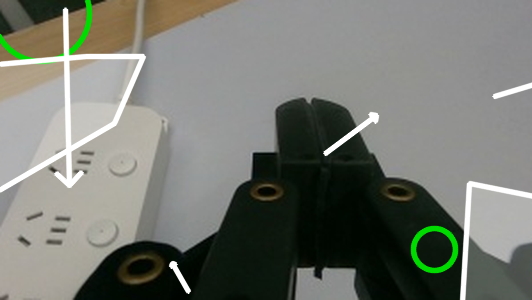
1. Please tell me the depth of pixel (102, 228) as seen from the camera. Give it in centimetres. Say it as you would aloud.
twenty centimetres
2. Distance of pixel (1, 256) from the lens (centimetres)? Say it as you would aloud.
nineteen centimetres
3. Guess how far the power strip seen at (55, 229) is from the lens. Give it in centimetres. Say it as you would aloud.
twenty centimetres
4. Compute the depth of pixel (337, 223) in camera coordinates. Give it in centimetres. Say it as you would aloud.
nine centimetres
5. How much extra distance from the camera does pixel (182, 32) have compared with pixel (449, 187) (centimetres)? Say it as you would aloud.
eight centimetres
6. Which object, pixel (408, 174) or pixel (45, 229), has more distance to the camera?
pixel (408, 174)
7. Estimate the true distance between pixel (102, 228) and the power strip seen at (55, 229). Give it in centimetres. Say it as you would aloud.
two centimetres
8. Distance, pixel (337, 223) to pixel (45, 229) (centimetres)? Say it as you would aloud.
seventeen centimetres
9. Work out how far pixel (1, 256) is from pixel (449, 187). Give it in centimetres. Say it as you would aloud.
twenty-seven centimetres
